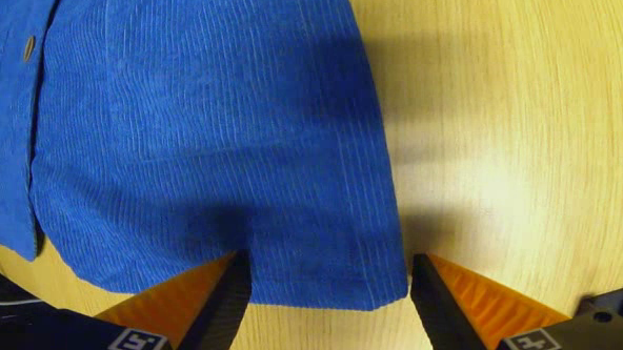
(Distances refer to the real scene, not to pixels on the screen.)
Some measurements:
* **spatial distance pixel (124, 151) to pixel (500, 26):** 20.7 centimetres
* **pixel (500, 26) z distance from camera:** 12.8 centimetres
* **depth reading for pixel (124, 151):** 16.3 centimetres
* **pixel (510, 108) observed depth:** 13.2 centimetres
